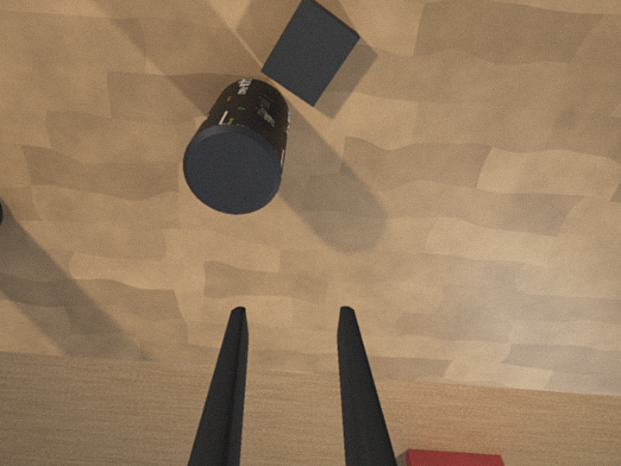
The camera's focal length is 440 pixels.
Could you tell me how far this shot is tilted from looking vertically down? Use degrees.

33

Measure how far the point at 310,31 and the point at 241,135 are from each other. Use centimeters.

11.7

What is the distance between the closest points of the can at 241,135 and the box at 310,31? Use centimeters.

0.9

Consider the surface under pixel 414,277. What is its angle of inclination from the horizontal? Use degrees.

0

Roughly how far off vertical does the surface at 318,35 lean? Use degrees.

90

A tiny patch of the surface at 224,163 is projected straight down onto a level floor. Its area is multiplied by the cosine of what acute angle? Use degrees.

0

